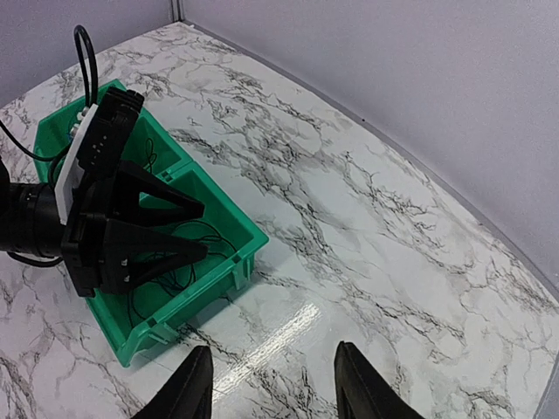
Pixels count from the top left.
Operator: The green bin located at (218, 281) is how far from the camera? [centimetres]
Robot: 25.4
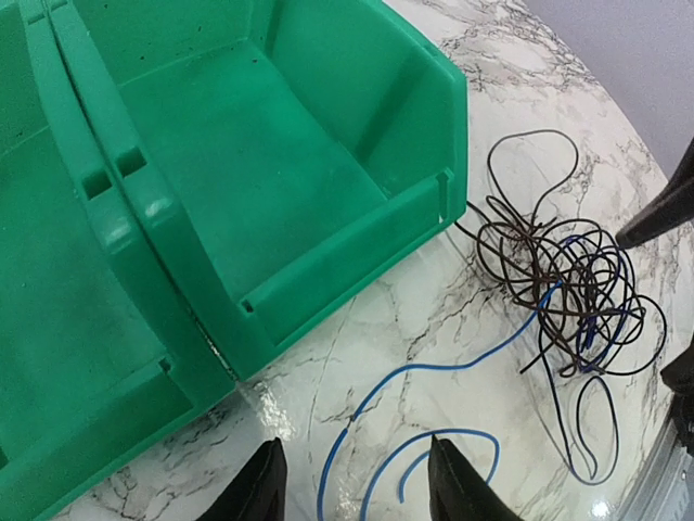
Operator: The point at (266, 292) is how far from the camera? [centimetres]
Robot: 10.8
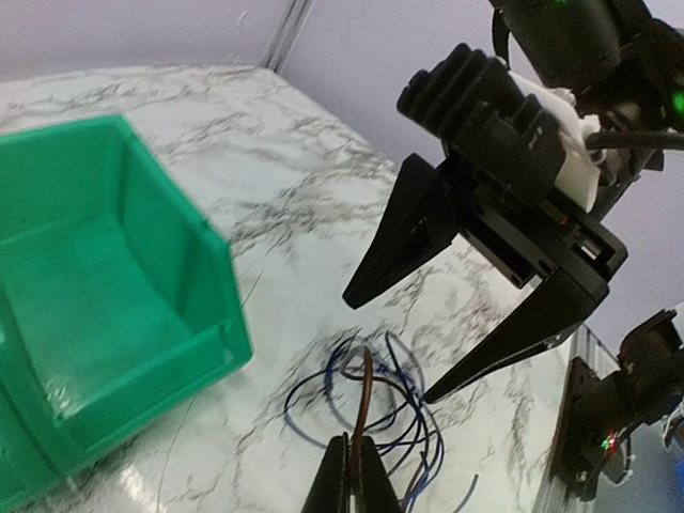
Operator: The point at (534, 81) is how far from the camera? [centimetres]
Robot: 42.3
